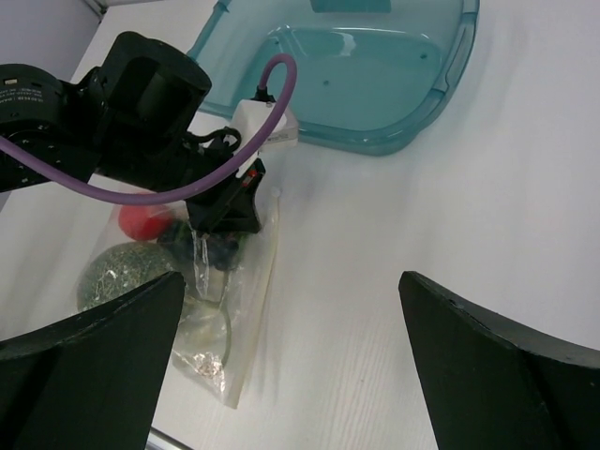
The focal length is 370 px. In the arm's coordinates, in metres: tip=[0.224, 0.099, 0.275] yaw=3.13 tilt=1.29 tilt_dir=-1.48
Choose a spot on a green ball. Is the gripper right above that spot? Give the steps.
Green ball: at (126, 266)
Where the gripper would land: (380, 342)
Gap right in the picture ≈ -0.257 m
Gap up in the picture ≈ 0.078 m
Picture right, in the arm's axes = (cos(yaw), sin(yaw)) = (cos(3.13), sin(3.13)) = (-1.000, 0.012)
Picture up, in the arm's axes = (-sin(yaw), cos(yaw)) = (-0.012, -1.000)
Move = gap right × picture right + gap up × picture up = -0.257 × (-1.000, 0.012) + 0.078 × (-0.012, -1.000) = (0.256, -0.081) m
New position = tip + move = (0.224, 0.099) + (0.256, -0.081) = (0.480, 0.018) m
Length of the move = √(0.256² + (-0.081)²) = 0.269 m
Lined up (within 0.02 m)? 0.269 ≥ 0.02, so no
